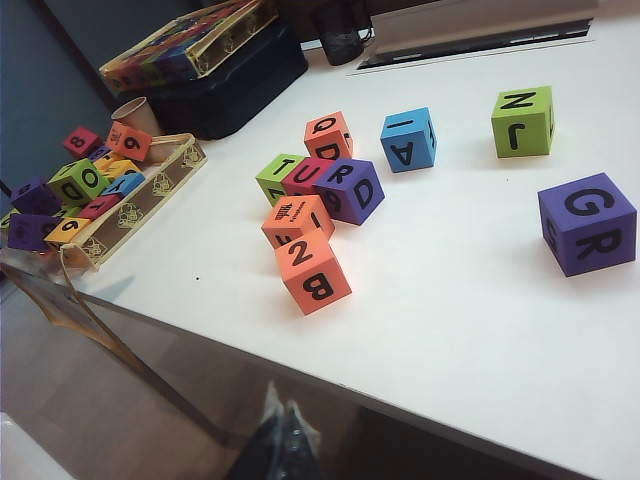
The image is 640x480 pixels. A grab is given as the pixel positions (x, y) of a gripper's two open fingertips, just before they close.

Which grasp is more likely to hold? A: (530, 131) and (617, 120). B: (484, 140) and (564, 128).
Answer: B

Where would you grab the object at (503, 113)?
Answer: [[488, 130], [564, 123]]

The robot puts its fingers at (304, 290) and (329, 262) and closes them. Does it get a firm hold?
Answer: No

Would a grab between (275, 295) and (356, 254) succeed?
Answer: Yes

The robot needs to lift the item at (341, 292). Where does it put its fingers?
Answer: [[281, 291], [349, 257]]

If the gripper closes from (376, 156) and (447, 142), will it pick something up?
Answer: Yes

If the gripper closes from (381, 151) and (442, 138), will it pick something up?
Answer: Yes

